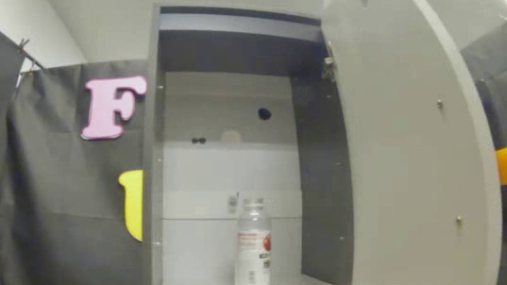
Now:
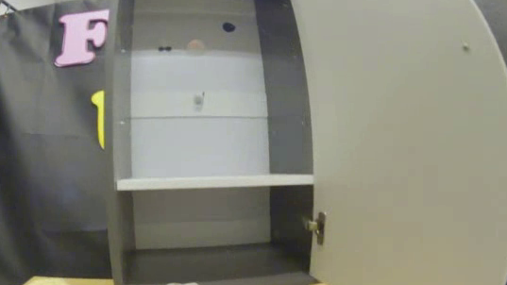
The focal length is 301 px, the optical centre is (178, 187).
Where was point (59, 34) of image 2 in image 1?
[86, 101]
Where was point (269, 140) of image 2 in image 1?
[302, 241]
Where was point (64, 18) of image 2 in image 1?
[91, 83]
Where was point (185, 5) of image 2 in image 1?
[219, 88]
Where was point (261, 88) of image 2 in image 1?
[297, 184]
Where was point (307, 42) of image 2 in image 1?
[354, 149]
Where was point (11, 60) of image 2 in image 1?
[36, 128]
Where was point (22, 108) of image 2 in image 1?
[48, 184]
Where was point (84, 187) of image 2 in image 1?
[114, 275]
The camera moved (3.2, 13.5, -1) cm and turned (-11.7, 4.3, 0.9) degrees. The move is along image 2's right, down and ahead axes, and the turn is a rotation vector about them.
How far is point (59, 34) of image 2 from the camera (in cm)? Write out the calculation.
In image 1: (86, 101)
Lens distortion: too large to triangulate
Estimated depth ≈ 118.9 cm
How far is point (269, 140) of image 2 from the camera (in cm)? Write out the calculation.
In image 1: (302, 241)
Lens distortion: too large to triangulate
Estimated depth ≈ 78.5 cm
